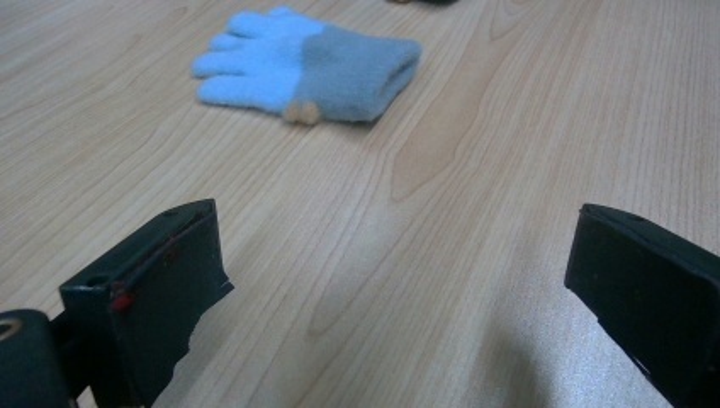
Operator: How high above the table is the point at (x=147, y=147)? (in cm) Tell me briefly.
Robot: It's 0.0 cm up.
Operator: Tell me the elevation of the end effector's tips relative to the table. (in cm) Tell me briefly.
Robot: The tips are 2.0 cm up.
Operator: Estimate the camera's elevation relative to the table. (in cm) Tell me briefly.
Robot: It's 11.5 cm up.
